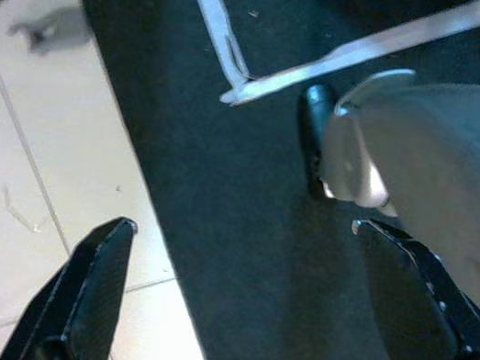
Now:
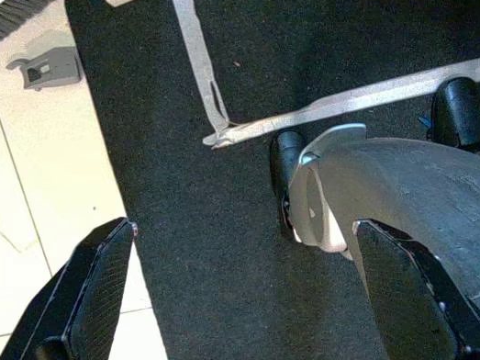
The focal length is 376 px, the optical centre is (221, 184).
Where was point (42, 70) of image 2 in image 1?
[46, 33]
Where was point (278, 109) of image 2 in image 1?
[299, 60]
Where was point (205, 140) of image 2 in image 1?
[222, 98]
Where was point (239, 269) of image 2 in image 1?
[265, 231]
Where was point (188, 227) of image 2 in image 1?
[210, 190]
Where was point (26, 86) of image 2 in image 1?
[29, 52]
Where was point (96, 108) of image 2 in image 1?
[106, 71]
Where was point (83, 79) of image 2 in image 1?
[90, 41]
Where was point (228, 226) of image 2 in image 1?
[252, 186]
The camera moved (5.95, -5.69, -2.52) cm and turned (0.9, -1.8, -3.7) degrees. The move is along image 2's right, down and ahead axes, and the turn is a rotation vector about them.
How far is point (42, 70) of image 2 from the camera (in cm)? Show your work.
In image 1: (46, 33)
Lens distortion: small
Without the rotation = (46, 33) rotated by (-0.9, 1.8, 3.7) degrees = (71, 31)
Shift in y = 31 - 70 = -39 px
Pixels from centre = 31 - 184 = -153 px
Depth = (focal length * move down - pixels from centre * move ahead) / shift = (376 * (-5.69) - (-153) * (-2.52)) / (-39) = (-2139.44 - 385.56) / (-39) = -2525 / (-39) = 64.7 cm
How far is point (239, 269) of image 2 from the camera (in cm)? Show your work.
In image 1: (265, 231)
Lens distortion: small
Without the rotation = (265, 231) rotated by (-0.9, 1.8, 3.7) degrees = (274, 240)
Shift in x = 274 - 239 = 35 px
Pixels from centre = 274 - 221 = 53 px
Depth = (focal length * move right - pixels from centre * move ahead) / shift = (376 * 5.95 - 53 * (-2.52)) / 35 = (2237.2 - (-133.56)) / 35 = 2370.76 / 35 = 67.7 cm
